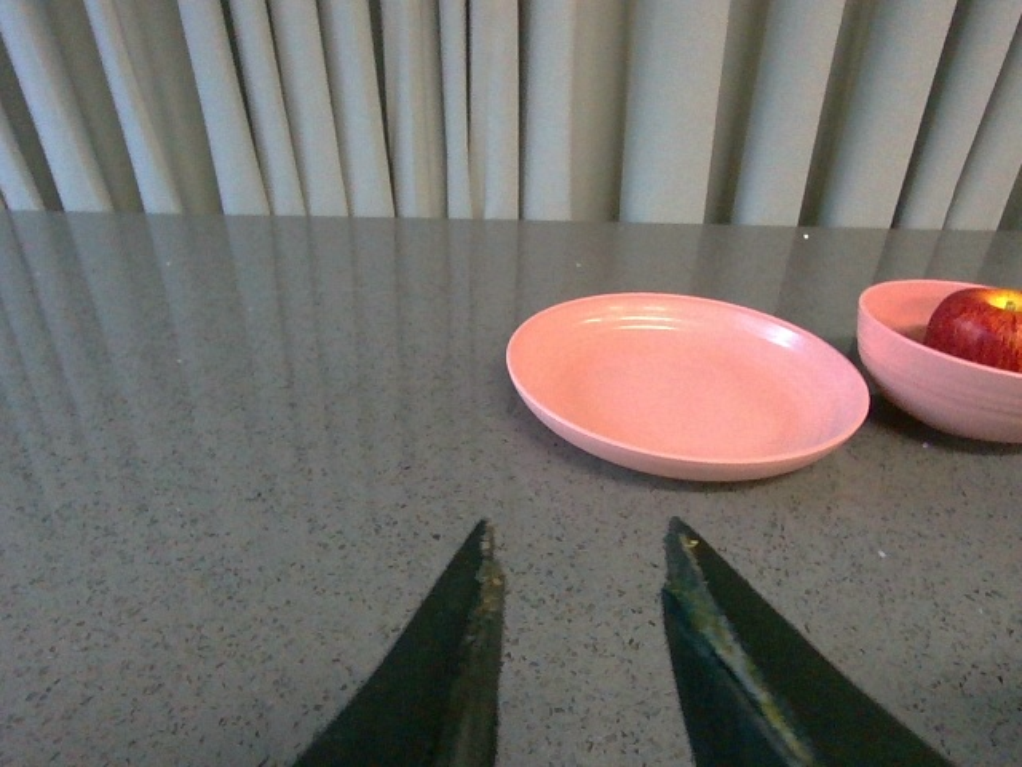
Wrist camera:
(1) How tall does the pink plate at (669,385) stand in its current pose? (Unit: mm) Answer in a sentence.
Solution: It's 30mm tall.
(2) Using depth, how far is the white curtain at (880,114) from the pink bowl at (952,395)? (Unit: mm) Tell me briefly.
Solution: Best guess: 474mm.
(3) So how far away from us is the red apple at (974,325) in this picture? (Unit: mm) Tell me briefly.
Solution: Estimated at 340mm.
